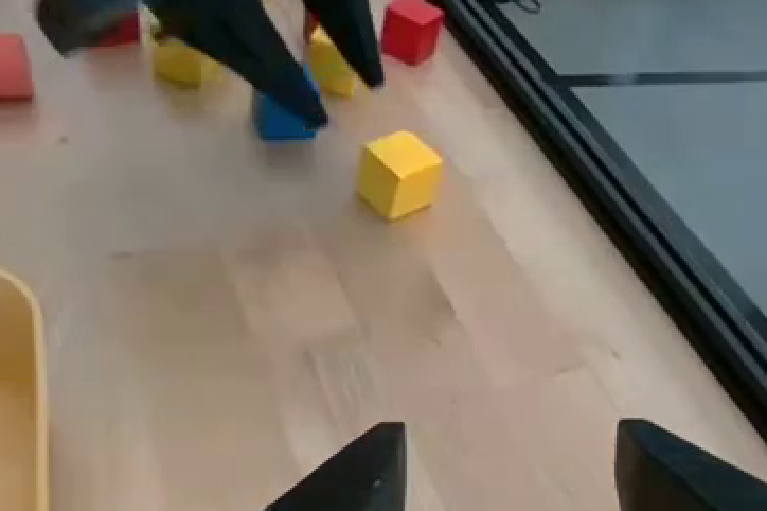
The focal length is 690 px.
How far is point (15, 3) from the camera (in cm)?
40.2
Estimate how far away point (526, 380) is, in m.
0.307
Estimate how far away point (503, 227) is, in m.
0.372
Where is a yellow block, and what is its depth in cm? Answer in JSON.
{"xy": [181, 64], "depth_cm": 38.2}
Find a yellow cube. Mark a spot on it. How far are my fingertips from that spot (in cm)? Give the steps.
Where the fingertips would meet: pixel (510, 445), depth: about 10.9 cm
Yellow cube: pixel (399, 166), depth: about 33.9 cm
Forward = object depth - fingertip depth = 33.9 - 10.9 = 23.0 cm
Right of the fingertips: about -3.2 cm
Down from the fingertips: about -9.8 cm
Distance = sqrt(forward^2 + right^2 + down^2) = sqrt(23.0^2 + (-3.2)^2 + (-9.8)^2) = 25.2 cm
